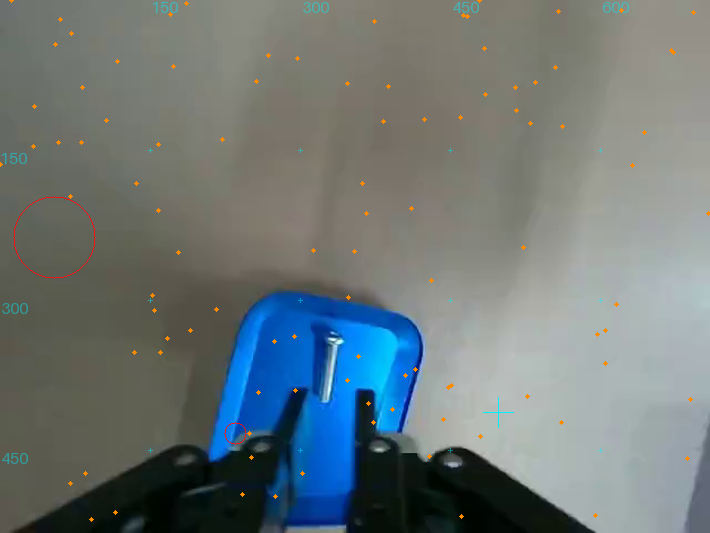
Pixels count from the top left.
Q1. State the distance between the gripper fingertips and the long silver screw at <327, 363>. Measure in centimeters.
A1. 3.2cm.

